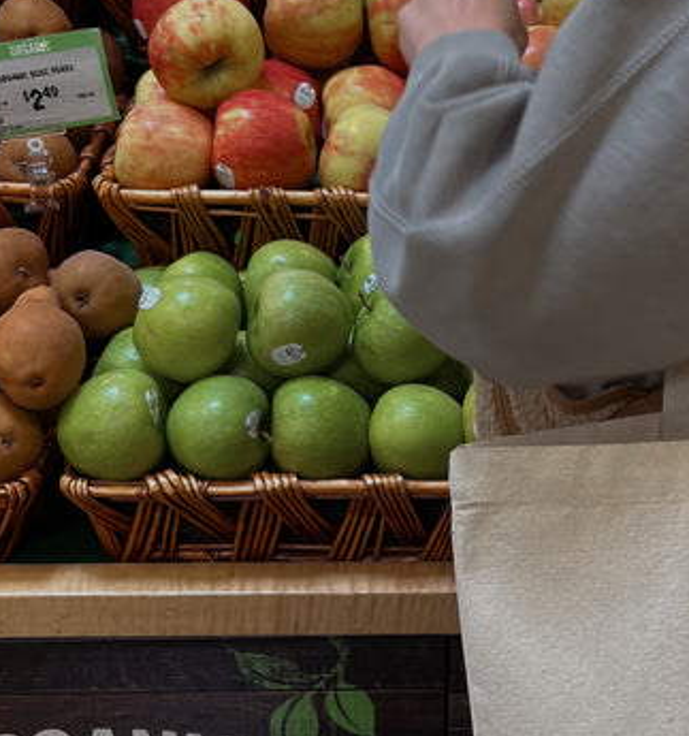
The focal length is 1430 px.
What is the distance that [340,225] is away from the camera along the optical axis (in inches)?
69.8

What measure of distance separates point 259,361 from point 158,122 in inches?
15.6

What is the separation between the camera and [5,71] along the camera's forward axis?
1763mm

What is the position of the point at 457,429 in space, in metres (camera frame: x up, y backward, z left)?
(-0.07, -1.50, -0.12)

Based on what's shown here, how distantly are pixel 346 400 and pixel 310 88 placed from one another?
59 centimetres

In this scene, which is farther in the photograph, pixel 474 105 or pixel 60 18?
pixel 60 18

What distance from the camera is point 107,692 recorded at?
1.56m

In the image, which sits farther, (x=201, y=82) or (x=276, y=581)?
(x=201, y=82)

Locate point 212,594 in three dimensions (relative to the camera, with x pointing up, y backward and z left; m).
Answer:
(-0.23, -1.48, 0.14)

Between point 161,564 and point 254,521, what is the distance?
0.11 meters

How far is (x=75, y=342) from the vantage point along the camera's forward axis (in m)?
1.56

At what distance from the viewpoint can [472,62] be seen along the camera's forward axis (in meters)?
0.91

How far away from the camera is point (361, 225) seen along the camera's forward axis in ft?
5.83

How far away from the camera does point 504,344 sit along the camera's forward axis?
917 mm

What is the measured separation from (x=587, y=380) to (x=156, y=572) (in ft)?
2.15

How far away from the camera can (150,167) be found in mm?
1773

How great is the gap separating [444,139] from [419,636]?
30.0 inches

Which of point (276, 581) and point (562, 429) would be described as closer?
point (562, 429)

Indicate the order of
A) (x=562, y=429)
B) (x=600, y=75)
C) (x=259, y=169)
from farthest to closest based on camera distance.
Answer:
(x=259, y=169) → (x=562, y=429) → (x=600, y=75)

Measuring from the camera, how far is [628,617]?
944mm

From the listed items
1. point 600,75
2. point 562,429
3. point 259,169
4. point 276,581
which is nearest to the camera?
point 600,75

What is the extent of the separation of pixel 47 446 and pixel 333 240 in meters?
0.44

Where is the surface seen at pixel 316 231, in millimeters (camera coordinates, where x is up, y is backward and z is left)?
(167, -1784, 32)
